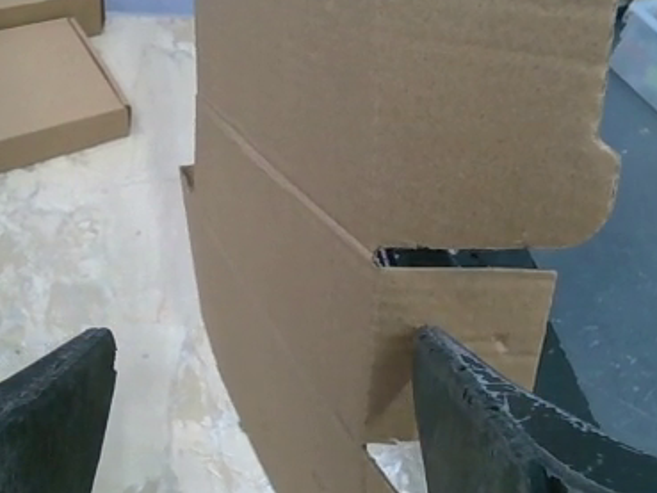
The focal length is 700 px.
the point at (16, 20) farther than the point at (120, 315) by - 0.108 m
the point at (127, 292) distance from viewpoint - 0.506 m
less depth (the point at (616, 470) vs the point at (369, 230)) - The point at (616, 470)
the point at (536, 237) camera depth - 0.147 m
distance from camera to the point at (506, 344) - 0.157 m
d(the point at (16, 20), the point at (369, 230)) - 0.573 m
